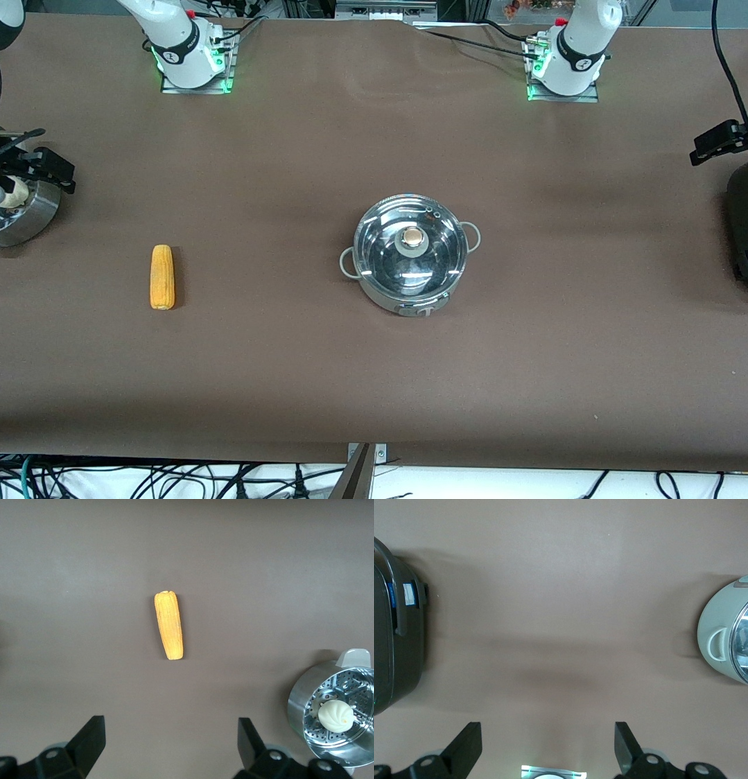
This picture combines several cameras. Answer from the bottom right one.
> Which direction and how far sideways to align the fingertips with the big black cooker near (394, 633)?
About 313mm left.
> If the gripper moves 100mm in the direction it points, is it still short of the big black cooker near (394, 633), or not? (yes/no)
yes
